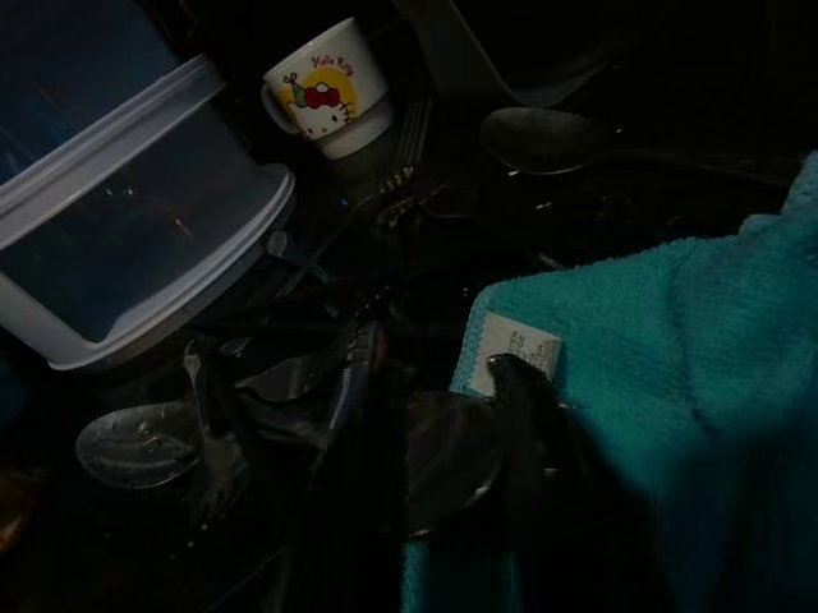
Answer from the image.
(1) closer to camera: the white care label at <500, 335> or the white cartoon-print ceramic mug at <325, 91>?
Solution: the white care label
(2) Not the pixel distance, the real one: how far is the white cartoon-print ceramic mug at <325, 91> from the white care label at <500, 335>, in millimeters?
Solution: ~324 mm
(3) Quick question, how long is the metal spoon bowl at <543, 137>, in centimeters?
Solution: ~6 cm
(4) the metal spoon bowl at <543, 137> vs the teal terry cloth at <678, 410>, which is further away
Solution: the metal spoon bowl
